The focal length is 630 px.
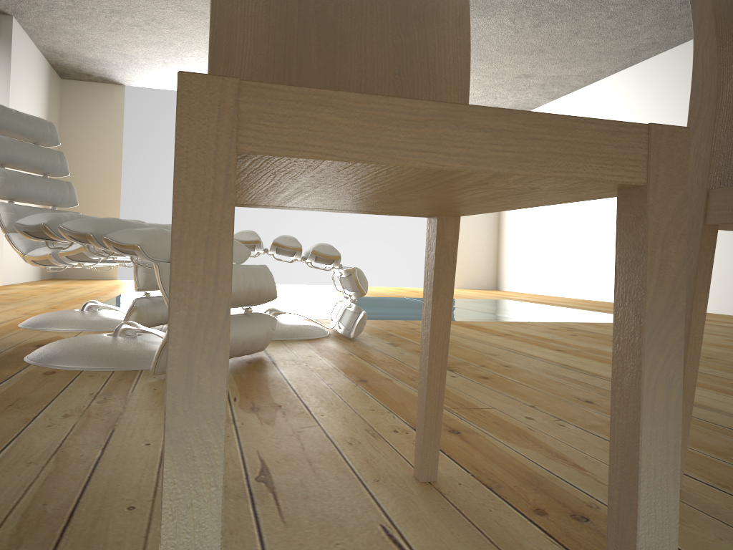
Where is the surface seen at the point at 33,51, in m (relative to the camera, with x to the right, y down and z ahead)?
(-3.40, -2.09, 6.48)

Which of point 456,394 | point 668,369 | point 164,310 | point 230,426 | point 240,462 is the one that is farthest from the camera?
point 164,310

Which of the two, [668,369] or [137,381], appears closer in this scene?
[668,369]

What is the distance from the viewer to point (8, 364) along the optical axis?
70.0 inches

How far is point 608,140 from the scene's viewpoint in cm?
50

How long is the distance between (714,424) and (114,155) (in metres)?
7.83

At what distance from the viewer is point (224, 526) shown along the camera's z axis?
750 millimetres

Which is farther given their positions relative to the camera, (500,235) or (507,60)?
(500,235)

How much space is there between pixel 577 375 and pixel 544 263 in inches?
250

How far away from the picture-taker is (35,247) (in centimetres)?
264

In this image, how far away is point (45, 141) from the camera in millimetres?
3083

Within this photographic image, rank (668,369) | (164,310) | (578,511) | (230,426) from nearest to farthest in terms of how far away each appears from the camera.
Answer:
(668,369) < (578,511) < (230,426) < (164,310)

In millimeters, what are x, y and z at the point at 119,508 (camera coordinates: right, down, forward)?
(-309, 316, 792)

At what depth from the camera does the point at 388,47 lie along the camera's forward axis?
853 millimetres

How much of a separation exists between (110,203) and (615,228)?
5.97 metres

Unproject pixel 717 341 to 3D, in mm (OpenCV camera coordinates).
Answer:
(1693, 414, 3059)

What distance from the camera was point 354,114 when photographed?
1.46 ft

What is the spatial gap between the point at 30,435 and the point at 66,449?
4.7 inches

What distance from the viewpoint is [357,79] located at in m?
0.84

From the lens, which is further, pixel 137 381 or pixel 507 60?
pixel 507 60

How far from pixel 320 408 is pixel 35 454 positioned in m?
0.57

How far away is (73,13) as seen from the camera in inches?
222

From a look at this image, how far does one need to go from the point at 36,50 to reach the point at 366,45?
22.8 feet
